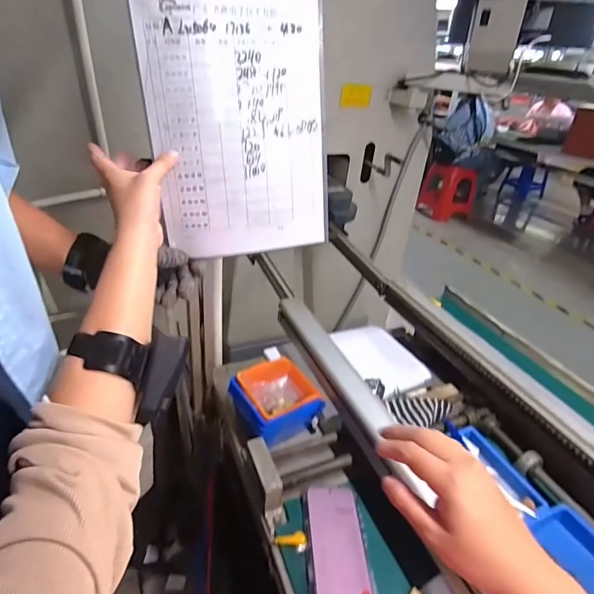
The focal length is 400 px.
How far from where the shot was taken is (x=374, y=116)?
131.2 cm

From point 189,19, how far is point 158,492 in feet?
3.892

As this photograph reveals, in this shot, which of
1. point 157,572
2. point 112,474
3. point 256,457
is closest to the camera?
point 112,474

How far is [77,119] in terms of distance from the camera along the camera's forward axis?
38.80 inches

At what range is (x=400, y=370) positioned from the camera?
0.911 meters

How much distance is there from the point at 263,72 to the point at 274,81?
16 mm

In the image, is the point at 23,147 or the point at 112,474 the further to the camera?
the point at 23,147

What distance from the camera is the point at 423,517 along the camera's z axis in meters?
0.311

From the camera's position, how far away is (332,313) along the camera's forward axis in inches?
66.85

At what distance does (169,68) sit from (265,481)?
1.754ft

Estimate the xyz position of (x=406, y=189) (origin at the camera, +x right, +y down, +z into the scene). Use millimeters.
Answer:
(414, -413, 1524)

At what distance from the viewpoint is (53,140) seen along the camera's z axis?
955mm

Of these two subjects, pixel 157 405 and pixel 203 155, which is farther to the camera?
pixel 203 155

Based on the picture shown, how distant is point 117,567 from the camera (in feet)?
0.990

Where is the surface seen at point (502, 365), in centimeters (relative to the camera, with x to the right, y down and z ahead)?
(37.5, 12.4, 76.3)

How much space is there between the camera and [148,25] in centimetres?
38.4

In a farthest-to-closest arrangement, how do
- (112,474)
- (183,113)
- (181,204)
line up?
(181,204)
(183,113)
(112,474)

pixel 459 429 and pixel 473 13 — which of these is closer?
pixel 459 429

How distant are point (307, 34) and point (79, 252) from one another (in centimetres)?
38.0

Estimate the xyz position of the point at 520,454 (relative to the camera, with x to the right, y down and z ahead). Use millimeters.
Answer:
(368, 258, 697)

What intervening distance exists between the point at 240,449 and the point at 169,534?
27.20 inches

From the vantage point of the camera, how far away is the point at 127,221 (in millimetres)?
377

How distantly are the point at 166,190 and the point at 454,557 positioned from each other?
440 mm
